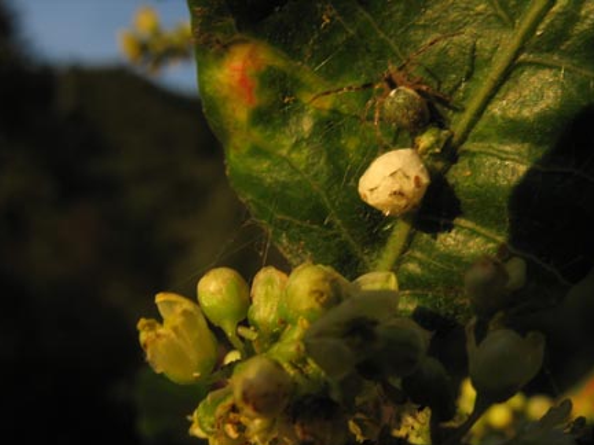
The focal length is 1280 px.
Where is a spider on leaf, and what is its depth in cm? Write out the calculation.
Position in the image: (406, 96)
Edges: (310, 102), (468, 77)
Span in pixels = √((468 - 310)² + (102 - 77)²) = 160 px
Physical span ≈ 1.1 cm
Depth = focal length × physical span / span in pixels = 1280 × 1.1 / 160 = 8.8 cm
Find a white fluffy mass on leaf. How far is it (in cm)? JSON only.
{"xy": [395, 181], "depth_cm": 9.0}
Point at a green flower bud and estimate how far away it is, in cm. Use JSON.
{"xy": [349, 331], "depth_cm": 7.7}
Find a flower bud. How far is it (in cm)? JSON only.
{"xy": [179, 341], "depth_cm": 8.4}
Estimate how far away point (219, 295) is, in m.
0.087
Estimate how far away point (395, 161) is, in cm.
9.0
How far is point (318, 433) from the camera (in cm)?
7.6
